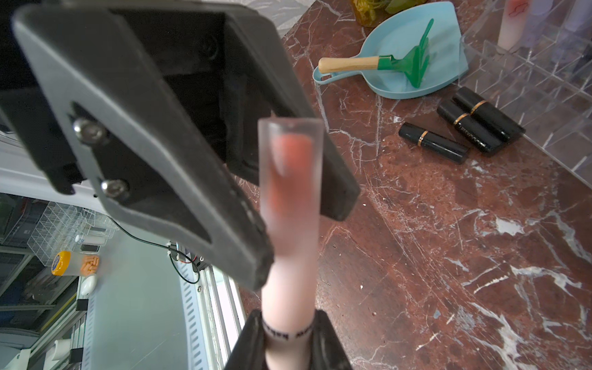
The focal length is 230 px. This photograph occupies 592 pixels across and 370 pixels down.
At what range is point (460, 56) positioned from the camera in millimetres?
318

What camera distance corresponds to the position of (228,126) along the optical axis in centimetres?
11.4

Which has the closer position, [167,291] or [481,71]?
[481,71]

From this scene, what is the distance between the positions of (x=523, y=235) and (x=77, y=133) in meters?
0.333

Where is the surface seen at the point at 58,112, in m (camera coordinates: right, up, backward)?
(-0.071, 0.020, -0.066)

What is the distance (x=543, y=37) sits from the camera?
0.787ft

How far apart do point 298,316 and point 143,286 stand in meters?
0.592

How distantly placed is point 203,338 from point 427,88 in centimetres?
48.9

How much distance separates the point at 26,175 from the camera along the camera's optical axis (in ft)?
0.876

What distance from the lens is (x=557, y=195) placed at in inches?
9.01

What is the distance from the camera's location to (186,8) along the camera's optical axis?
80 mm

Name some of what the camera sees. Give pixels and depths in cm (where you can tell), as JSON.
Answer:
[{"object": "pink tube", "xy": [511, 19], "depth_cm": 23.3}, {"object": "translucent pink lipstick", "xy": [290, 212]}, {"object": "organizer", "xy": [552, 97]}, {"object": "green toy rake", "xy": [410, 63], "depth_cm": 34.1}, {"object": "blue dish", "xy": [438, 83], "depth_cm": 31.6}]

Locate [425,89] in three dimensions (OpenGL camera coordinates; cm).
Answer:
(16.9, 11.7, -31.3)

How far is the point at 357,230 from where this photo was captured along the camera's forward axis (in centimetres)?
31.3

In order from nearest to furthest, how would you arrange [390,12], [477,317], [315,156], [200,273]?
1. [315,156]
2. [477,317]
3. [390,12]
4. [200,273]

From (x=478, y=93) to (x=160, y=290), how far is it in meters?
0.624

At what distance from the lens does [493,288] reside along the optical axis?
229 mm

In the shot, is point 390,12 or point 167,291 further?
point 167,291
